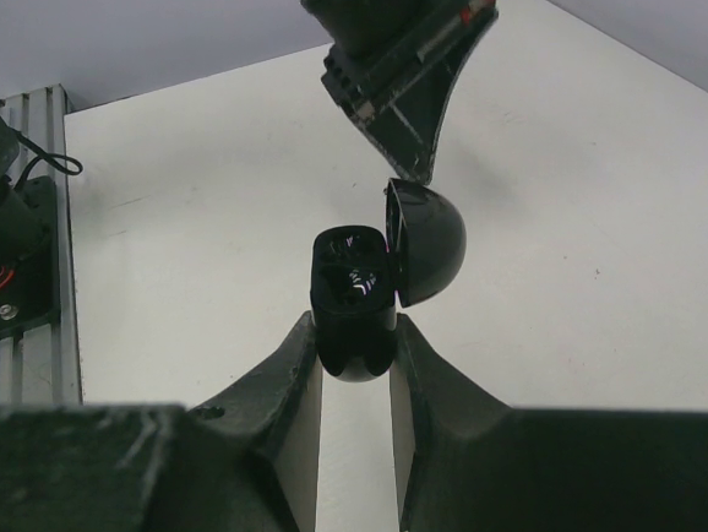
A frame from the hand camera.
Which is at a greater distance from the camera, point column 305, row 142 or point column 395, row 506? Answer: point column 305, row 142
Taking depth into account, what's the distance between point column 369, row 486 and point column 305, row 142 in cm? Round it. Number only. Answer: 36
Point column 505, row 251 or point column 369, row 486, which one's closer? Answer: point column 369, row 486
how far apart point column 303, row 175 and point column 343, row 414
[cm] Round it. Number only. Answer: 26
